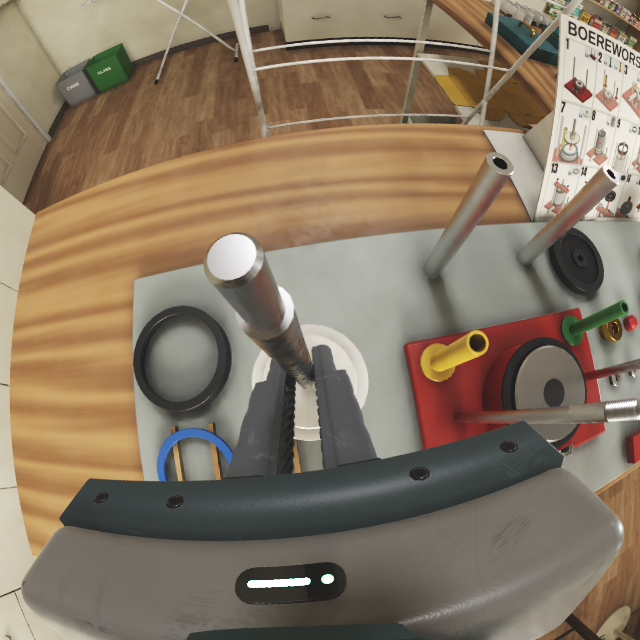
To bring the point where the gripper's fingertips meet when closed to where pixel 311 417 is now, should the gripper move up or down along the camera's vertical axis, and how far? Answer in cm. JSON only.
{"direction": "down", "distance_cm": 4.4}

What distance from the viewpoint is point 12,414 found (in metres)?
0.33

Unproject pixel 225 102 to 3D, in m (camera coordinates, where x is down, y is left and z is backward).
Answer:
(-1.323, 0.575, -1.606)

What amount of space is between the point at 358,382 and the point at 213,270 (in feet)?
0.69

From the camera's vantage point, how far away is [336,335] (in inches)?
10.15

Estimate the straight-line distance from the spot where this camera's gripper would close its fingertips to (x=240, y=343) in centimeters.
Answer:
15.1

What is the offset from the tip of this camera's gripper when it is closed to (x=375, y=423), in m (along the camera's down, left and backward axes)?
(0.075, -0.066, -0.105)

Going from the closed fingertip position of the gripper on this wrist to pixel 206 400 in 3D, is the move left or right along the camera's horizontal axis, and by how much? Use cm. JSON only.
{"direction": "left", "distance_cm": 10.4}

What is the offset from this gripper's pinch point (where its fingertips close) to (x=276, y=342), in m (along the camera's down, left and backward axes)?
(-0.023, 0.000, 0.126)

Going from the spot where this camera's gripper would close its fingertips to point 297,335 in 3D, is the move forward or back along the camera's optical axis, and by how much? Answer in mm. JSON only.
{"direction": "back", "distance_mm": 116}

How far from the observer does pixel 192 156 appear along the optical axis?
0.43 meters

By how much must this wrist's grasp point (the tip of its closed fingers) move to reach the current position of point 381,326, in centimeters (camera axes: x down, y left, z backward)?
(-2.2, -7.6, -13.3)

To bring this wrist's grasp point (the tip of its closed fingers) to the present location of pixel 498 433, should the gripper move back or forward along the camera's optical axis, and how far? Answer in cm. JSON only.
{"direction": "back", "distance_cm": 13.4}

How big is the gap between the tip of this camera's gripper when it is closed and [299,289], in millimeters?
160

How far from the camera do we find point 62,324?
363 mm

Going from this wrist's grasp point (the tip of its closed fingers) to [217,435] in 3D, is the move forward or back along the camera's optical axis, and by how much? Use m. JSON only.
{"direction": "forward", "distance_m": 0.097}

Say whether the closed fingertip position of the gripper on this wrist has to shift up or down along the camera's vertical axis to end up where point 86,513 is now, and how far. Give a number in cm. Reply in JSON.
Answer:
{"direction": "down", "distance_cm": 2.1}

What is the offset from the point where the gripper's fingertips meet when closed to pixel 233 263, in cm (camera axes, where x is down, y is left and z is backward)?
(-3.8, 0.3, 15.8)
